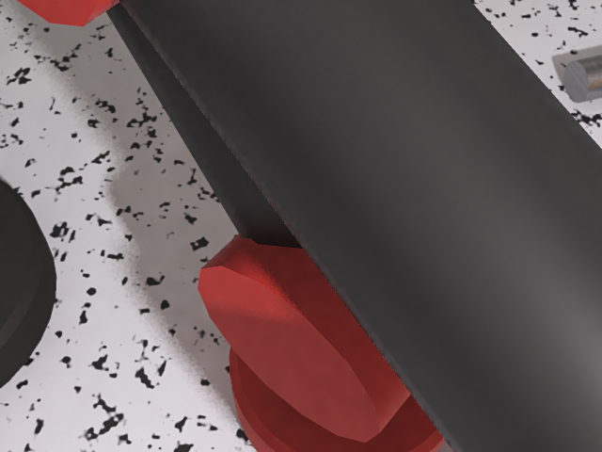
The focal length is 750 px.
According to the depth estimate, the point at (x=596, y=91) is 46.2cm from the camera.
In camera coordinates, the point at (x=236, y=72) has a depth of 15.5cm.
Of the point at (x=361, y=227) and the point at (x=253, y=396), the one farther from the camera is the point at (x=253, y=396).
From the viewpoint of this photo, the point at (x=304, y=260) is 23.6cm away.
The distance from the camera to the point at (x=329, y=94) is 14.4cm.
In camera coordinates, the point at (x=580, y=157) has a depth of 14.3cm.
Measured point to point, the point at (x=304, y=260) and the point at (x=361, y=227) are 9.2cm apart.
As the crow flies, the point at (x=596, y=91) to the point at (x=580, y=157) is 35.1cm.
